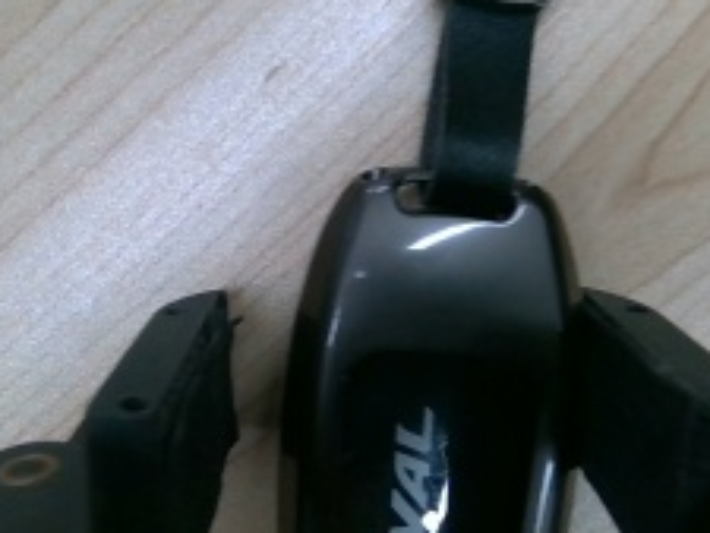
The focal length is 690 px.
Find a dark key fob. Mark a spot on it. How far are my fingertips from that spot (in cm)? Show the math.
Where the fingertips would meet: pixel (390, 342), depth ≈ 11.2 cm
Dark key fob: pixel (424, 421), depth ≈ 8.2 cm
Ahead = object depth - fingertip depth = 8.2 - 11.2 = -3.0 cm
Right of the fingertips ≈ 0.1 cm
Down from the fingertips ≈ 0.8 cm
Distance = √(ahead² + right² + down²) = √((-3.0)² + 0.1² + 0.8²) = 3.1 cm
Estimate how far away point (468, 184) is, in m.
0.082
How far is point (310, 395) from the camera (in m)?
0.083
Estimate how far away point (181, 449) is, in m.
0.071
